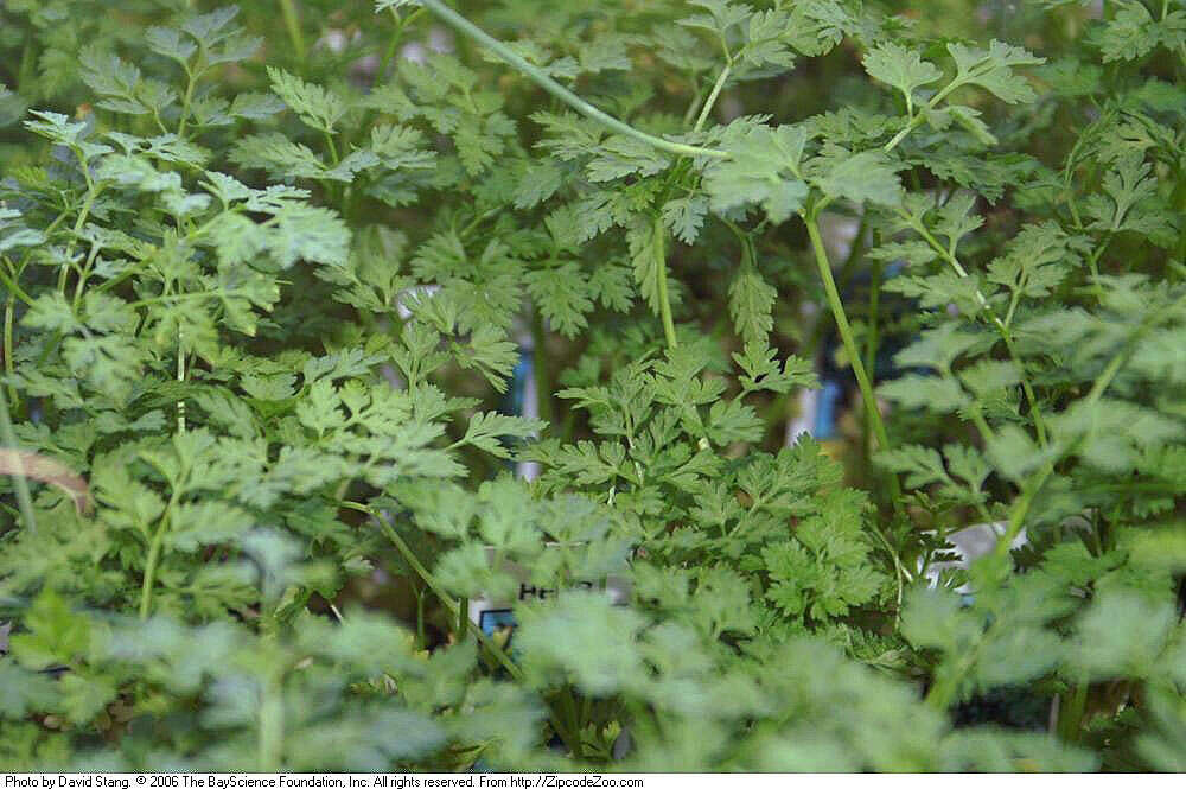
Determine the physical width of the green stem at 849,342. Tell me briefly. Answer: 0.003 meters, roughly.
